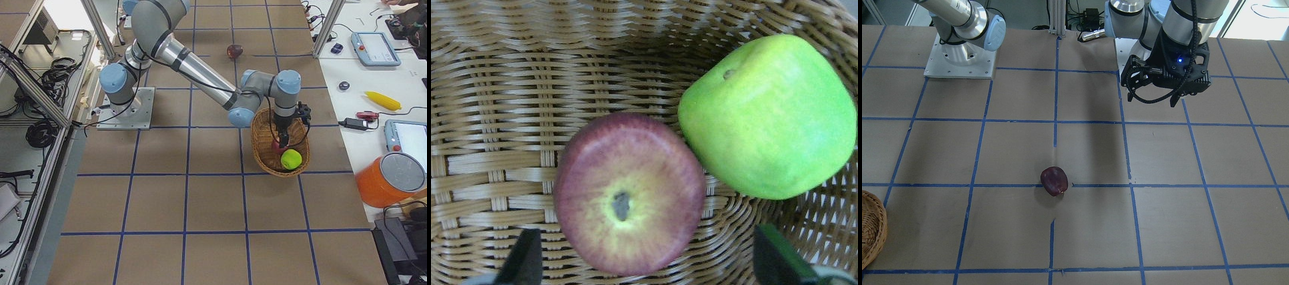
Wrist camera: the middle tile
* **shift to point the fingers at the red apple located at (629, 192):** 0.7 cm to the left, then 2.1 cm up
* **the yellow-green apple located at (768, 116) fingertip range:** 7.9 cm
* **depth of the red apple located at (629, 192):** 15.3 cm
